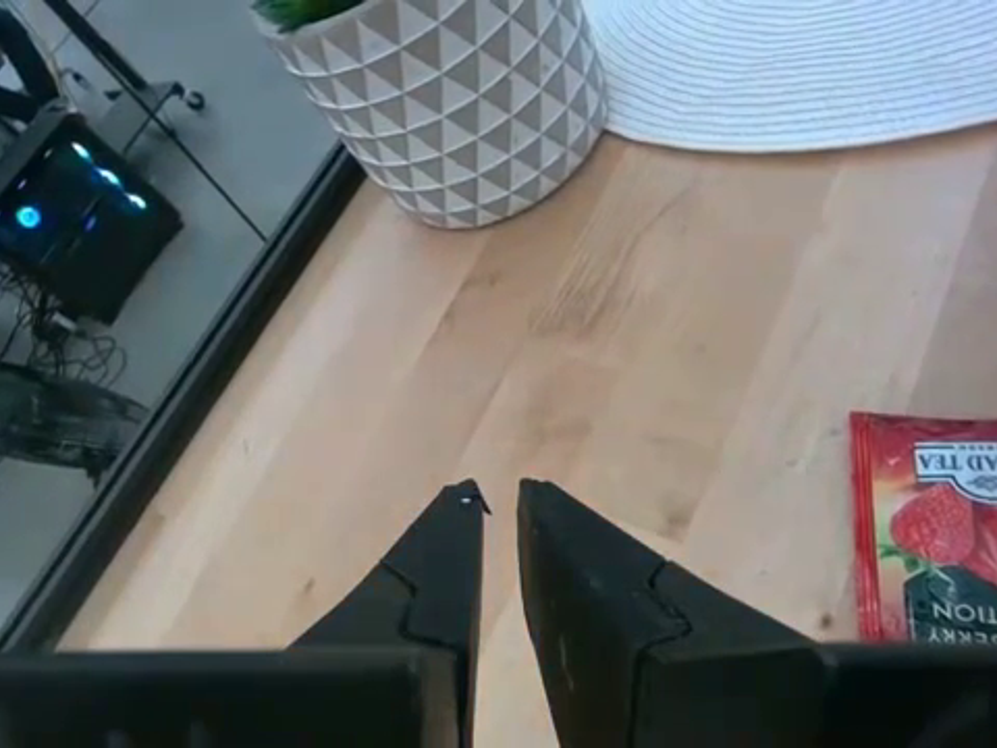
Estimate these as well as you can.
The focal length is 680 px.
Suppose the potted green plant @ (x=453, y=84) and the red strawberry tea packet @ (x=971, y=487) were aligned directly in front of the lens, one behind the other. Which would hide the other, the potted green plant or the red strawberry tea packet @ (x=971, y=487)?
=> the red strawberry tea packet
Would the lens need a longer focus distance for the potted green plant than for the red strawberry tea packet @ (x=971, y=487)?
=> yes
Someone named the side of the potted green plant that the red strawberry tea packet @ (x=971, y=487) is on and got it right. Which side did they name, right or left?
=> right
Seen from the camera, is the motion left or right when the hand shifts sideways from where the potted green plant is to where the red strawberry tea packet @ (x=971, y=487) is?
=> right
